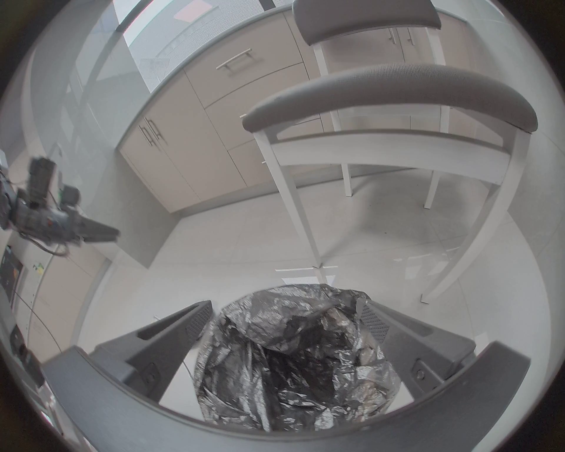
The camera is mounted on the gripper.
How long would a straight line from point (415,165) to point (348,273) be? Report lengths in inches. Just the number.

14

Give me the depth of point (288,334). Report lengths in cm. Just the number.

17

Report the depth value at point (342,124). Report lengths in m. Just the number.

0.51

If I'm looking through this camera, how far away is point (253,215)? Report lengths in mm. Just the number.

807

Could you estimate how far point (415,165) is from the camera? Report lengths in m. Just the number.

0.13

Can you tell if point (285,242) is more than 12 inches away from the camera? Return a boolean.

true

